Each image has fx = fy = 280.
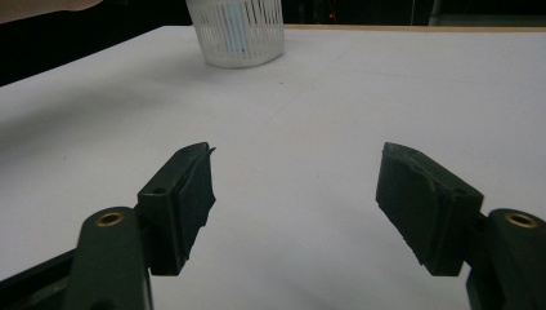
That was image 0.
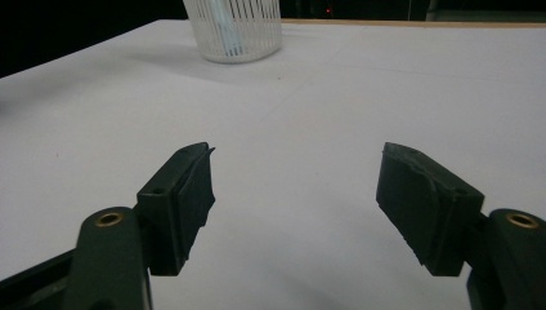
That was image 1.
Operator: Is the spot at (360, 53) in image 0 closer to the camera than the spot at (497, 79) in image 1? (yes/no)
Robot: no
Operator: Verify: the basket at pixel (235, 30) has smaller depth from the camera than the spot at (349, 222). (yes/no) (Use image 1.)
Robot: no
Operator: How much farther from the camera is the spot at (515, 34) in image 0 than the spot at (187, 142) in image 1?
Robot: 88 millimeters
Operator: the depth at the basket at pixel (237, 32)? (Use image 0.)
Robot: 342 millimeters
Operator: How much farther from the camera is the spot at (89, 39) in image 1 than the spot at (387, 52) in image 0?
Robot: 394 millimeters
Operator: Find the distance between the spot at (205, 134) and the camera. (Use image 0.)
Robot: 259 millimeters
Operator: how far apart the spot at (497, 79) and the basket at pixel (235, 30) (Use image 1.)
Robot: 275 millimeters
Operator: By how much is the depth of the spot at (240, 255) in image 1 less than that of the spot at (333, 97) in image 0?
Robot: 127 millimeters
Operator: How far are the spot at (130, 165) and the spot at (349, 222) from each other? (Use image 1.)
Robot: 177 millimeters
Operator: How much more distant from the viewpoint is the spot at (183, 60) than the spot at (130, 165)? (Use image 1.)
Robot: 188 millimeters
